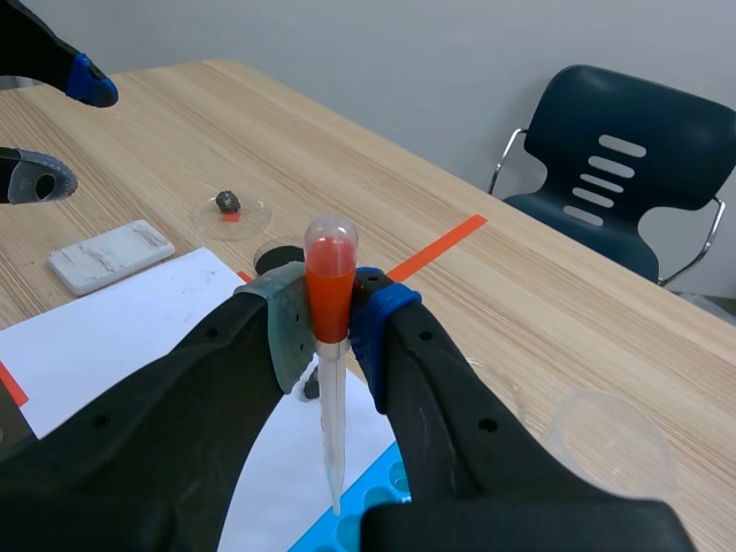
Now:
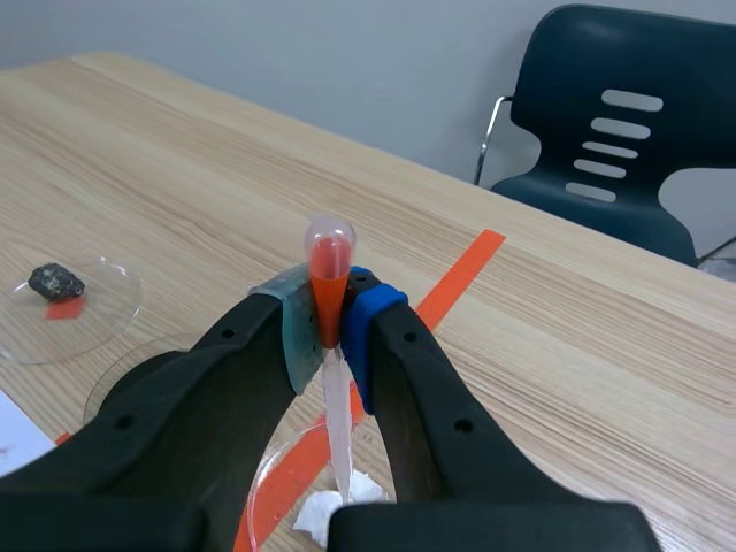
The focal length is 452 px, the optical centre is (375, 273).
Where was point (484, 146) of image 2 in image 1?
[499, 165]
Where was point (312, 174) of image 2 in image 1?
[371, 164]
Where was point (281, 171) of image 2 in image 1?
[351, 160]
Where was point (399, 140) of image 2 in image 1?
[433, 152]
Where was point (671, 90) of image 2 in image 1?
[653, 142]
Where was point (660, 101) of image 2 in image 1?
[644, 150]
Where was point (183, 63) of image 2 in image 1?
[269, 66]
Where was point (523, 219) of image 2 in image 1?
[502, 212]
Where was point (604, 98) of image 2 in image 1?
[600, 141]
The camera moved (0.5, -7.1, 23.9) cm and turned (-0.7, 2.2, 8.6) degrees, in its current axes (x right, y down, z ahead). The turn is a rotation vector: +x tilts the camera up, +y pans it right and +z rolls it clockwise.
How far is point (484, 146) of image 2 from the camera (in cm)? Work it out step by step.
Match in image 1: (499, 165)
Lens distortion: small
Without the rotation = (499, 165) rotated by (0.7, -2.2, -8.6) degrees = (463, 144)
Shift in x = 463 − 484 = -21 px
Pixels from centre = 463 − 375 = 88 px
Depth = (focal length × move right − pixels from centre × move ahead) ÷ shift = (452 × 0.5 − 88 × 23.9) ÷ (-21) = (226 − 2103.2) ÷ (-21) = -1877.2 ÷ (-21) = 89.4 cm
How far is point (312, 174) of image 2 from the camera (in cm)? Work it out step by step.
Match in image 1: (371, 164)
Lens distortion: small
Without the rotation = (371, 164) rotated by (0.7, -2.2, -8.6) degrees = (337, 161)
Shift in x = 337 − 312 = 25 px
Pixels from centre = 337 − 375 = -38 px
Depth = (focal length × move right − pixels from centre × move ahead) ÷ shift = (452 × 0.5 − (-38) × 23.9) ÷ 25 = (226 − (-908.2)) ÷ 25 = 1134.2 ÷ 25 = 45.4 cm
